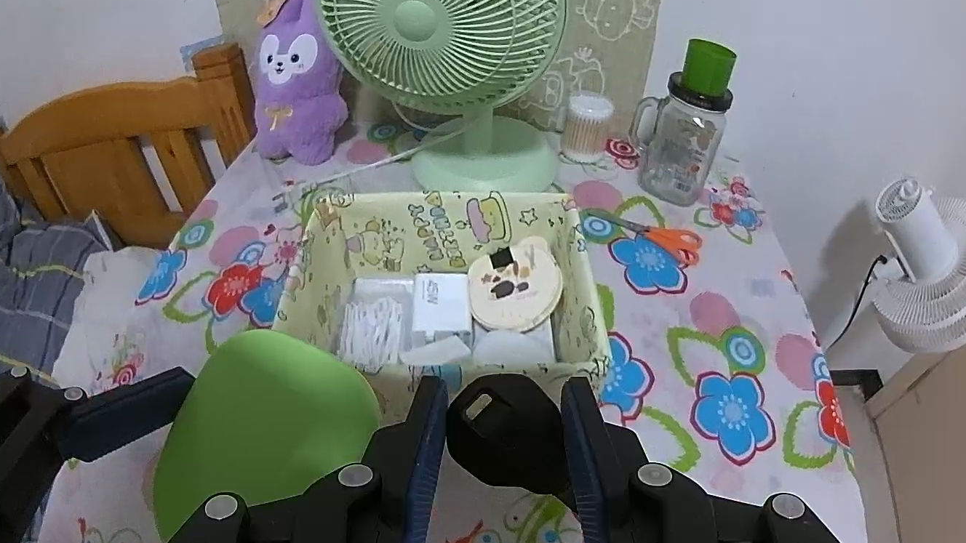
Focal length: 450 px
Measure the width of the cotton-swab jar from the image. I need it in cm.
5.4
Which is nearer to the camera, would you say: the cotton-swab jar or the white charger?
white charger
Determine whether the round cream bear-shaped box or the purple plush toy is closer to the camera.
round cream bear-shaped box
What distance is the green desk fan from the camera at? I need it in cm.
29.4
